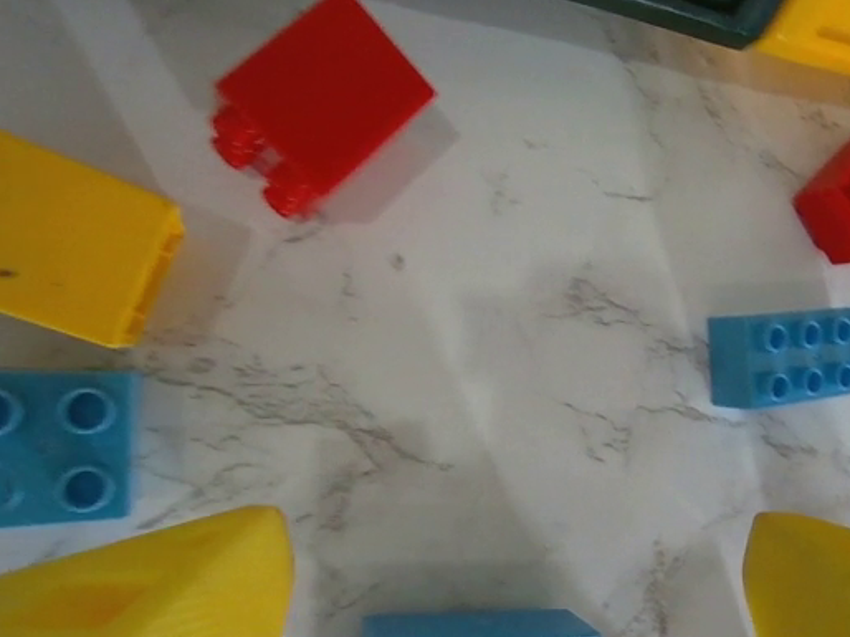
Prompt: Suppose the red lego @ (310, 105) got nudged directly toward the eight-stud blue lego @ (796, 356). Would it move to the left or right in the image?
Response: right

Prompt: Measuring sideways from the yellow lego @ (81, 244), which edge of the frame, left or right, could a ruler reach only in the longest distance?
Response: right

Prompt: Looking from the bottom of the picture upward, is the eight-stud blue lego @ (796, 356) seen earlier than the red lego @ (310, 105)?
Response: yes

Prompt: Turning the image 90 degrees counterclockwise, in which half would the eight-stud blue lego @ (796, 356) land, bottom or top?
Response: top

Prompt: Suppose two grippers wait at opposite side edges of the image. Which one, left or right, has the longer reach to the yellow lego @ (81, 244)?
Response: right

Prompt: If the arm drove the camera straight at either of the red lego @ (310, 105) or the eight-stud blue lego @ (796, 356) at the same speed, which would leave less time to stop before impact?
Response: the red lego

